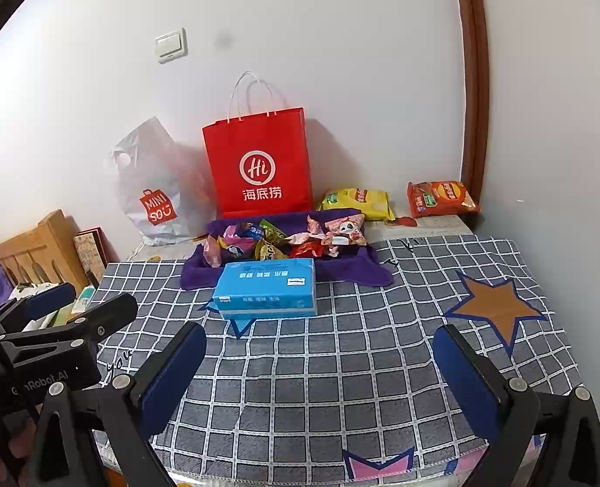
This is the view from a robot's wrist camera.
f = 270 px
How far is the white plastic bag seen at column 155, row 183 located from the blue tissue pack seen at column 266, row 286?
They're about 39.9 cm apart.
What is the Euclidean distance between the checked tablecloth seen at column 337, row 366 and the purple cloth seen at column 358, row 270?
About 18.2 cm.
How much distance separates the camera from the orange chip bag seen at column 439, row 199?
Its depth is about 63.1 cm.
